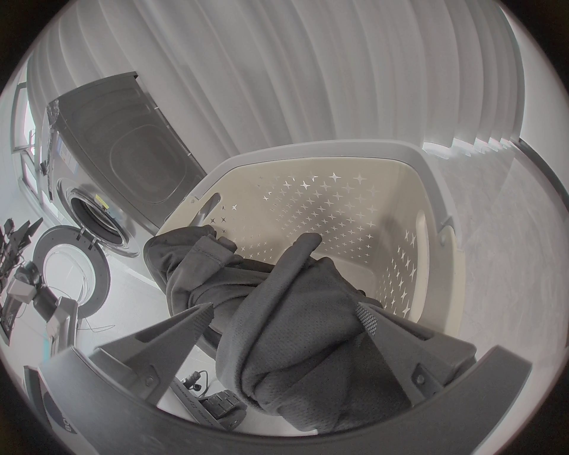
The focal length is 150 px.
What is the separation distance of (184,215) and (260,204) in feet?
0.61

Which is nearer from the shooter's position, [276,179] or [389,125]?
[276,179]

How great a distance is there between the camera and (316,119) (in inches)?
21.02

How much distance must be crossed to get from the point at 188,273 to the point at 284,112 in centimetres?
59.7

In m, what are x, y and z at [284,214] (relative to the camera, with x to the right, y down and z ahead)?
(-0.001, -0.033, 0.395)

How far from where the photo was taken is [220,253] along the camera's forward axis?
0.513 ft

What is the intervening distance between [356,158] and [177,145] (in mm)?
671

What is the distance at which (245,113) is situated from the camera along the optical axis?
0.53 m

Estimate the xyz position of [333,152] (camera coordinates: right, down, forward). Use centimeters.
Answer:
(7.0, -10.8, 20.2)

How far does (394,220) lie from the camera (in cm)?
20.6

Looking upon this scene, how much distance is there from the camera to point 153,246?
0.19m

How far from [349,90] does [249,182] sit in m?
0.55

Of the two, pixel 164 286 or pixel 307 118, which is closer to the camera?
pixel 164 286

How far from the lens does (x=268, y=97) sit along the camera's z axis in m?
0.46

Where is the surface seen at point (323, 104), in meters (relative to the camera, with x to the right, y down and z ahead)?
(0.146, -0.457, 0.471)

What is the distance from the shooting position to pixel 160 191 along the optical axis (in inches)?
16.55

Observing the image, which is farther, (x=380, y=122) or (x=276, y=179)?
(x=380, y=122)

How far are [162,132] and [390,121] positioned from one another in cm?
93.2

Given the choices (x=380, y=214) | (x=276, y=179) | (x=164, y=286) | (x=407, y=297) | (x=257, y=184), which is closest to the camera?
(x=407, y=297)

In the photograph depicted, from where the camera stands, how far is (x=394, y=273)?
200mm

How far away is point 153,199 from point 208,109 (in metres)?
0.42

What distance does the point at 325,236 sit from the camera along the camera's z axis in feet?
1.26

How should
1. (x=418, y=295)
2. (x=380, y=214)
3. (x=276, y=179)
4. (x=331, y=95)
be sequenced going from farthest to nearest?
(x=331, y=95) → (x=276, y=179) → (x=380, y=214) → (x=418, y=295)
